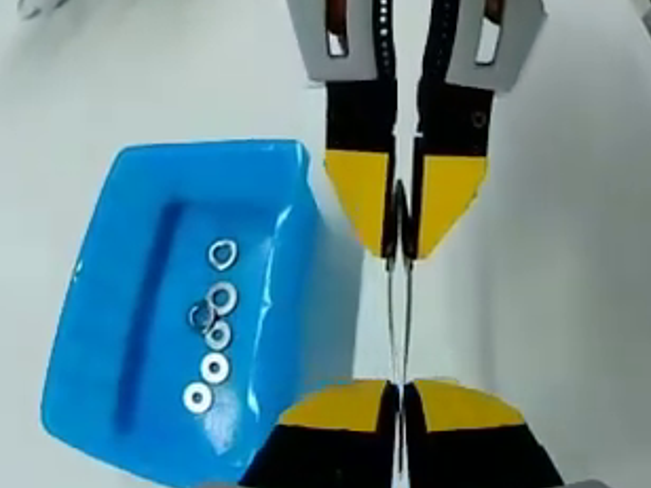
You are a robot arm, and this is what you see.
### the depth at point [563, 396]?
0.183 m

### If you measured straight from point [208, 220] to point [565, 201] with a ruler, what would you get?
0.212 m

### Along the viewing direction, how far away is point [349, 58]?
0.127 m

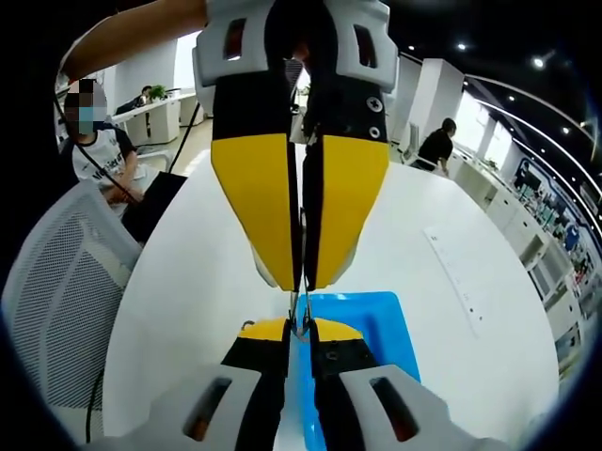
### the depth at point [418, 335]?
0.225 m

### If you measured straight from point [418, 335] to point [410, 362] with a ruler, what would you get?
0.092 m

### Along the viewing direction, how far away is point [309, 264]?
0.065 m

